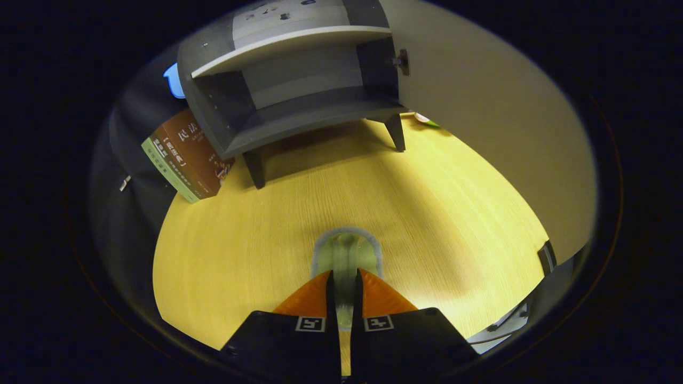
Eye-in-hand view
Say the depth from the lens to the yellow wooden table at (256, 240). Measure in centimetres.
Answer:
Maybe 22.1 centimeters.
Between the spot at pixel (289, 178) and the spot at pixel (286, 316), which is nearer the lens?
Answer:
Going with the spot at pixel (286, 316).
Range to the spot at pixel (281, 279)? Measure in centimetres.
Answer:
18.0 centimeters, roughly.
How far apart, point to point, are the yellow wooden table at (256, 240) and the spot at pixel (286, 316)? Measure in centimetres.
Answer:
Around 18.1 centimeters.
